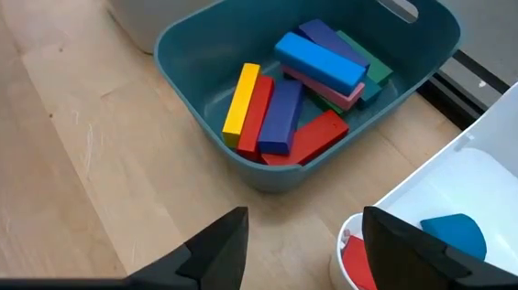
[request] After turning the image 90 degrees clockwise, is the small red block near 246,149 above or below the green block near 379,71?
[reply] above
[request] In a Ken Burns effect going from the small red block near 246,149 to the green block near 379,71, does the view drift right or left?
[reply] right
